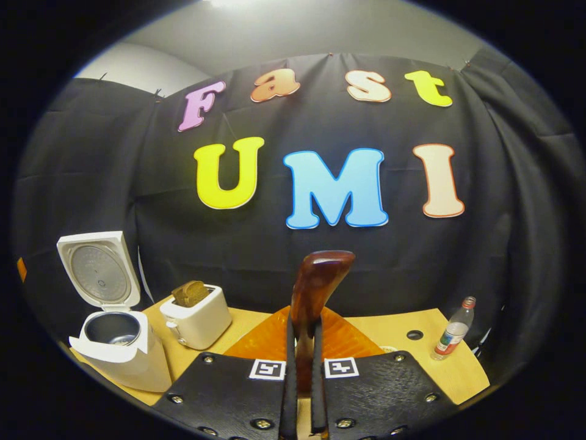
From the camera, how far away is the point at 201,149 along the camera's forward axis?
26.63 inches

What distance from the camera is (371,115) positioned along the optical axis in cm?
59.1

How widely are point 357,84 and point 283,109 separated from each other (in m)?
0.333

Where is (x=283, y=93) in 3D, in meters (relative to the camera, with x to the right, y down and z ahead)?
(-0.044, -0.571, 0.635)

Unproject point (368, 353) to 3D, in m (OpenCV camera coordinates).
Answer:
(0.037, 0.075, 0.071)

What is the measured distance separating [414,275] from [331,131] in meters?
0.656

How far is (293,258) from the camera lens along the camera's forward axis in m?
0.657

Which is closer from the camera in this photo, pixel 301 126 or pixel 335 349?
pixel 335 349

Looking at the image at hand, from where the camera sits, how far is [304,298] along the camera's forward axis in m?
0.096

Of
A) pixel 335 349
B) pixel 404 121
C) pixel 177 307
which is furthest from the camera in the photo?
pixel 404 121

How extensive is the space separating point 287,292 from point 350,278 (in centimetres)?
23.2

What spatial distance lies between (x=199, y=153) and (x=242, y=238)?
417 mm

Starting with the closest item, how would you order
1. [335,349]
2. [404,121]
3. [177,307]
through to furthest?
[335,349], [177,307], [404,121]

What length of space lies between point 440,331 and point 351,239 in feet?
1.488

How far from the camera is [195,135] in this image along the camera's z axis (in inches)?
27.09

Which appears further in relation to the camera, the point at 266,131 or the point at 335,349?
the point at 266,131

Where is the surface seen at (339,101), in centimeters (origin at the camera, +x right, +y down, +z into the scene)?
(16.8, -50.9, 60.6)

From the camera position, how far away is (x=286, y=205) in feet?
2.141

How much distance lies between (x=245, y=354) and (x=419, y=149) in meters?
0.755

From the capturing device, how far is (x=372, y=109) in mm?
588

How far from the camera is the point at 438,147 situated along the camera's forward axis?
53.0 centimetres

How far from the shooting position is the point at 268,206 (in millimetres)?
661

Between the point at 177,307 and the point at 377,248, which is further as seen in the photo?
the point at 377,248
